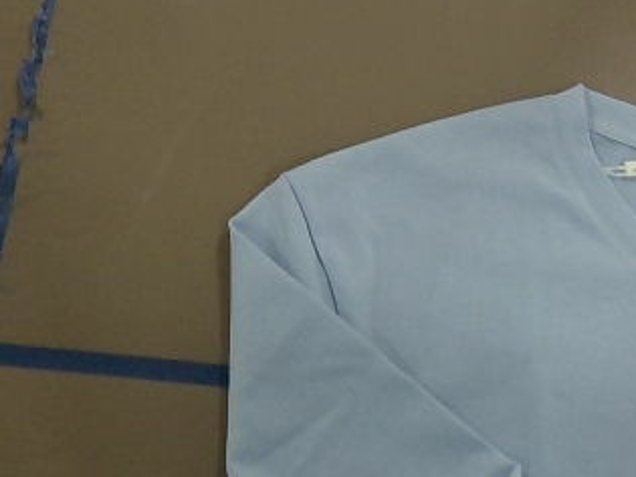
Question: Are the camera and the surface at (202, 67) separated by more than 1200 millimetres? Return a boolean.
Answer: False

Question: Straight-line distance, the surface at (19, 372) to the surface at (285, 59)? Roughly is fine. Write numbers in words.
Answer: Two hundred four millimetres

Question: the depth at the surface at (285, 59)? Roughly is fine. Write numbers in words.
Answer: Four hundred ninety-two millimetres

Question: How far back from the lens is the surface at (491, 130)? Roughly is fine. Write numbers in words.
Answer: Four hundred eighty-eight millimetres

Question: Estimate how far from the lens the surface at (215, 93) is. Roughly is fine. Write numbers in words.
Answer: Four hundred eighty-two millimetres

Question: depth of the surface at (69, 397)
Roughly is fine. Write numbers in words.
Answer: Four hundred twenty-seven millimetres

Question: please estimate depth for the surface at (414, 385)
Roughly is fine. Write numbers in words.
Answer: Four hundred forty millimetres

